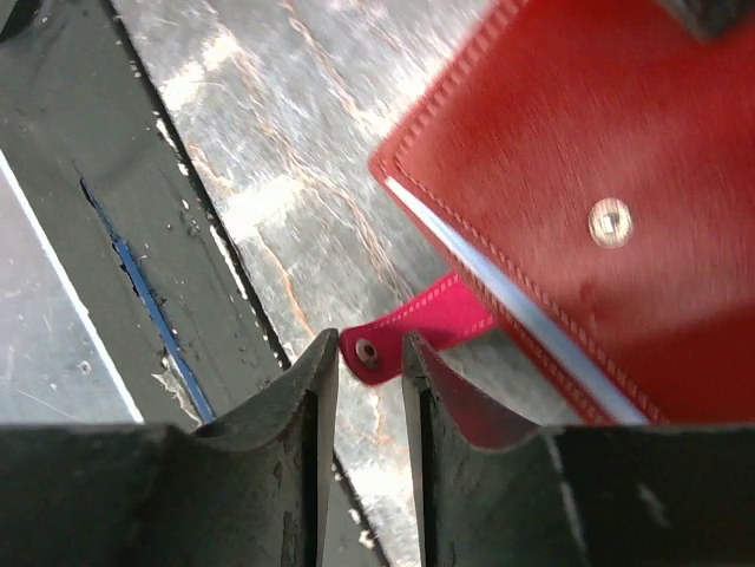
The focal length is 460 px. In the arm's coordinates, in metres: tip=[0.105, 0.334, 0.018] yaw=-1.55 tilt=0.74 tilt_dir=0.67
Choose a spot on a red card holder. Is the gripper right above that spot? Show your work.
Red card holder: pixel (572, 162)
Spot straight below the gripper: (368, 339)
Error right in the picture ~ 0.055 m
Error up in the picture ~ 0.057 m
Picture right, in the arm's axes = (cos(yaw), sin(yaw)) = (cos(-1.55), sin(-1.55)) = (0.021, -1.000)
Picture up, in the arm's axes = (-sin(yaw), cos(yaw)) = (1.000, 0.021)
Move = error right * picture right + error up * picture up = 0.055 * (0.021, -1.000) + 0.057 * (1.000, 0.021) = (0.058, -0.054) m
New position = tip + move = (0.105, 0.334) + (0.058, -0.054) = (0.163, 0.280) m
Length of the move = sqrt(0.058**2 + (-0.054)**2) = 0.079 m
Lined up (within 0.02 m)? 0.079 >= 0.02, so no
